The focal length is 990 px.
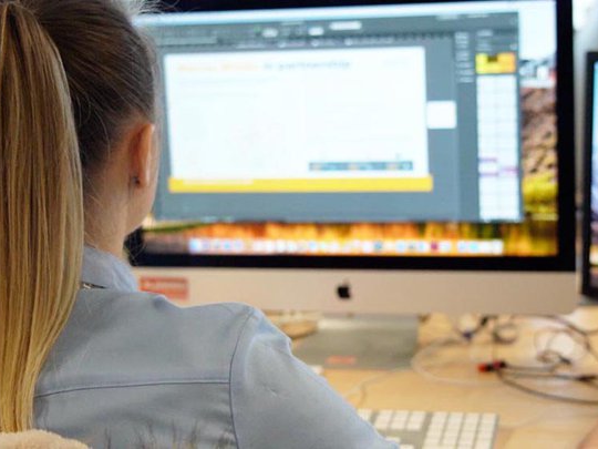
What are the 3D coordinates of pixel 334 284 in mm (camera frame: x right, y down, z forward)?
(55, 91, 1502)

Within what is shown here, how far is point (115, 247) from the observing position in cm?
92

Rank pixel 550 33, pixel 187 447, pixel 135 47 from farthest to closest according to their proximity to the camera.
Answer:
pixel 550 33 → pixel 135 47 → pixel 187 447

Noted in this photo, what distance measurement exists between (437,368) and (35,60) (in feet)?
2.83

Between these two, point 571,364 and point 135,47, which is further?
point 571,364

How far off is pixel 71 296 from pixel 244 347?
0.15 meters

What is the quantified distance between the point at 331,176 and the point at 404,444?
1.51 feet

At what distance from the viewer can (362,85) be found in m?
1.43

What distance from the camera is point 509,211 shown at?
4.63 ft

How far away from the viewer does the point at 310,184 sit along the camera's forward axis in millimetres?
1472

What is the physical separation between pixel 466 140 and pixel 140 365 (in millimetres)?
781

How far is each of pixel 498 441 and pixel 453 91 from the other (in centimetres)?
50

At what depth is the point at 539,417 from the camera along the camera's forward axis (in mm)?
1249

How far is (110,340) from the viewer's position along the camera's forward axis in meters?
0.77

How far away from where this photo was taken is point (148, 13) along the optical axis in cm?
119

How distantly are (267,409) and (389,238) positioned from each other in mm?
744

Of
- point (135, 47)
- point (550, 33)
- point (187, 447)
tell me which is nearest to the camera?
point (187, 447)

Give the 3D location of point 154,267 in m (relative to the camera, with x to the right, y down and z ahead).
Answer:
(-0.23, 0.07, 1.57)

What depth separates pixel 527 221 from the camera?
1412 mm

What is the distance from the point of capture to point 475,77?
139 cm

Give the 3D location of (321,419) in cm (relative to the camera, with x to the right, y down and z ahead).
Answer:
(2, 15, 78)

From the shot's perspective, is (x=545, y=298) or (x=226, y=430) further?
(x=545, y=298)
